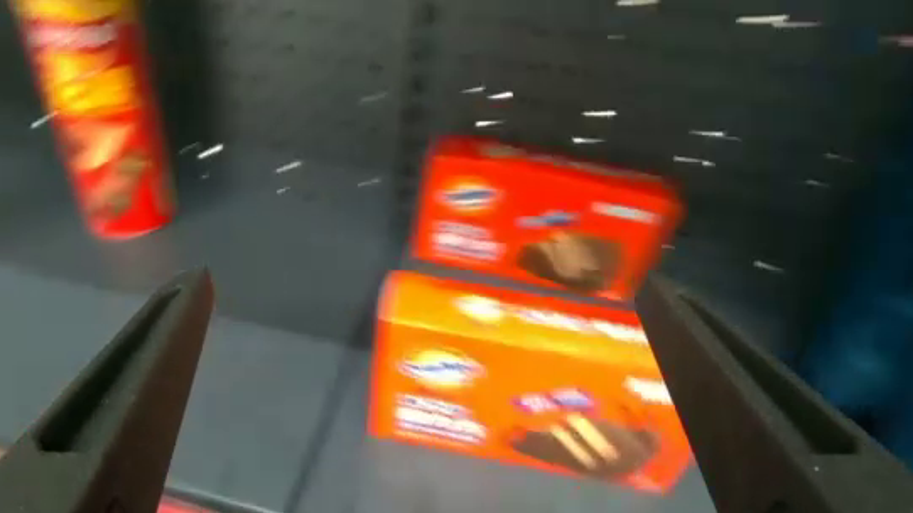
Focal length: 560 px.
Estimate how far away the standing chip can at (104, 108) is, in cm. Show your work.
True size: about 7.4 cm
Edges: (52, 125), (150, 94)
Size in pixels = sqrt((150 - 52)^2 + (125 - 94)^2) = 103 px
Depth = focal length * true size / size in pixels = 560 * 7.4 / 103 = 40.2 cm
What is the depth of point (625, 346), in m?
0.270
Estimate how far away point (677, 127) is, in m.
0.421
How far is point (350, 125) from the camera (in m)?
0.468
